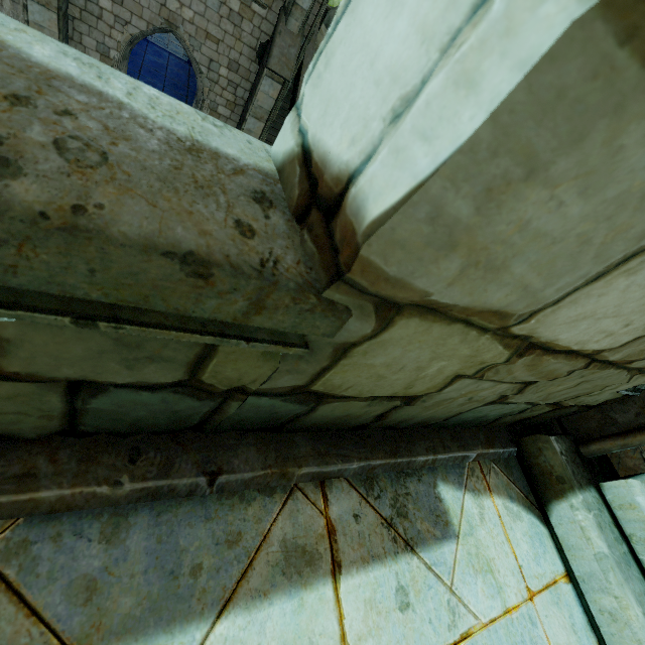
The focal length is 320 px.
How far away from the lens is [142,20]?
10711 millimetres

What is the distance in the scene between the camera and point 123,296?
1.37ft

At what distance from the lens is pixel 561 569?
67.1 inches

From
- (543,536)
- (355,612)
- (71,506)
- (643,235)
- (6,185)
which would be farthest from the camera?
(543,536)

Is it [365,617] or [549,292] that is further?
[365,617]

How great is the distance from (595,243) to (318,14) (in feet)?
49.0

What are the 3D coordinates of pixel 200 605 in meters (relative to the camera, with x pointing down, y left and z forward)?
(0.76, 0.33, 0.86)

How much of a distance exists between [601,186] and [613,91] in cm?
13

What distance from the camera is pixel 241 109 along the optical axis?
13453mm

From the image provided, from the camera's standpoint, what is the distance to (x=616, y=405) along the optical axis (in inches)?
75.5

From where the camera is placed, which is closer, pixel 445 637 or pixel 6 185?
pixel 6 185

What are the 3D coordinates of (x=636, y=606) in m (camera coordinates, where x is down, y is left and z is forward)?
(1.31, -1.45, 1.49)

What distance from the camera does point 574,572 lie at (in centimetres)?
164

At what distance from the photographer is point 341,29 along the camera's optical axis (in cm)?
63

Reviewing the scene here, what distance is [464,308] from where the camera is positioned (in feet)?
2.02

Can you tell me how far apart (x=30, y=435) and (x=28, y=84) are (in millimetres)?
743

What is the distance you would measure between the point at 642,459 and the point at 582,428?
444 millimetres

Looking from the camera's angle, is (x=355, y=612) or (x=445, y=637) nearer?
(x=355, y=612)

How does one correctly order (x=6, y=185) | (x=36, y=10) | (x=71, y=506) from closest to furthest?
1. (x=6, y=185)
2. (x=71, y=506)
3. (x=36, y=10)

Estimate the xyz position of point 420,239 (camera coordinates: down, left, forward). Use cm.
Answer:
(-12, -14, 45)

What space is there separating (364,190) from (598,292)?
21.3 inches

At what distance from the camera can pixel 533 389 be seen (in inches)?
50.7

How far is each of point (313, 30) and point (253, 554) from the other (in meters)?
15.4
